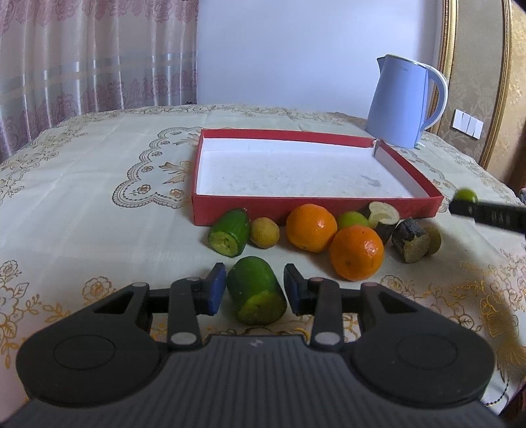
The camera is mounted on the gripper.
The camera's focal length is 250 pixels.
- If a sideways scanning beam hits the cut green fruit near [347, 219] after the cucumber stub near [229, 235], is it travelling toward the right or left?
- Right.
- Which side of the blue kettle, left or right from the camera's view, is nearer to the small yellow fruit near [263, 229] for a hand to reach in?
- Left.
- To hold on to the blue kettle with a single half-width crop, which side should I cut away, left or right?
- Left.
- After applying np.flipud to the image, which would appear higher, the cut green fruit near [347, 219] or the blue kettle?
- The cut green fruit.
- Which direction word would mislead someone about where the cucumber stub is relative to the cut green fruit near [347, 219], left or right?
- Right.
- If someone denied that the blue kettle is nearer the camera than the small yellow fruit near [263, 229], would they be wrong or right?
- Right.
